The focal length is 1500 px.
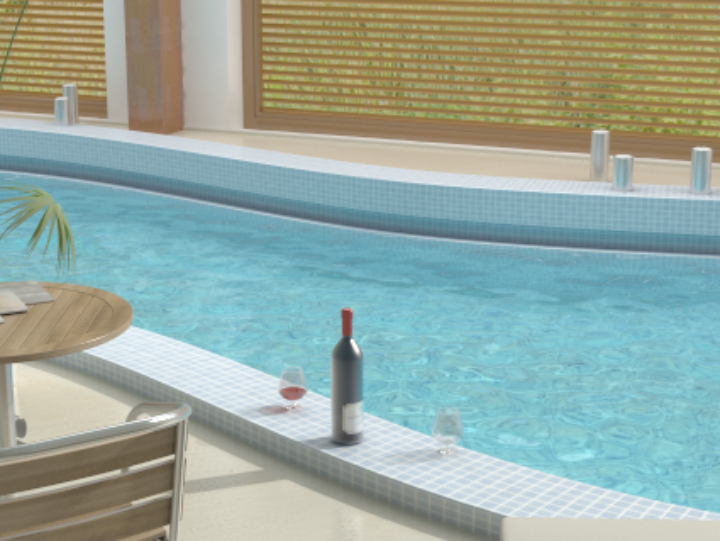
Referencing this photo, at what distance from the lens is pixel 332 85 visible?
36.6 ft

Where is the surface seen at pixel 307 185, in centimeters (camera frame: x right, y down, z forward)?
(-33, -52, 928)

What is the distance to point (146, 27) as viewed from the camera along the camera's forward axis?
10.8m

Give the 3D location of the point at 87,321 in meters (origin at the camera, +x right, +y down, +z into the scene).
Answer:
(-0.70, 0.13, 3.87)

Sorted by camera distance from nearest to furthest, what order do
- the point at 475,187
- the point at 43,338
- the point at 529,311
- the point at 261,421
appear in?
the point at 43,338 → the point at 261,421 → the point at 529,311 → the point at 475,187

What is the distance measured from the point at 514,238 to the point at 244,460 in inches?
167

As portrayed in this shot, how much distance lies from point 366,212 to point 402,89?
1990 mm

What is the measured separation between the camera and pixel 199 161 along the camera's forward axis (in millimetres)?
9832

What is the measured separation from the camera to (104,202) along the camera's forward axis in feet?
32.5

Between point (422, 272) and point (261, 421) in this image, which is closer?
point (261, 421)

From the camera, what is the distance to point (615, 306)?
7.54 metres

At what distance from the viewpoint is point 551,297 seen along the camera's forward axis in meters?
7.69

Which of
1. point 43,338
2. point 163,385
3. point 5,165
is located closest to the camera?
point 43,338

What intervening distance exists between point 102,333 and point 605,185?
215 inches

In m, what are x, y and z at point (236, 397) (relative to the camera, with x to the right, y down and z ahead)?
(-0.43, 0.44, 5.21)

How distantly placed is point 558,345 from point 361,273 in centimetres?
155

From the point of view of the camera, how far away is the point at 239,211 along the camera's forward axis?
966 centimetres

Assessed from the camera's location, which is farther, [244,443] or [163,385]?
[163,385]

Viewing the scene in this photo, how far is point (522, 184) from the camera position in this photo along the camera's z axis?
28.9 ft

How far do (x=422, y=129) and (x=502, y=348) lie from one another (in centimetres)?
404

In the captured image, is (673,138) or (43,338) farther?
(673,138)

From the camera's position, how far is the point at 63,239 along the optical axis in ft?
17.1

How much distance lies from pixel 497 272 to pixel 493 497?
12.7 feet
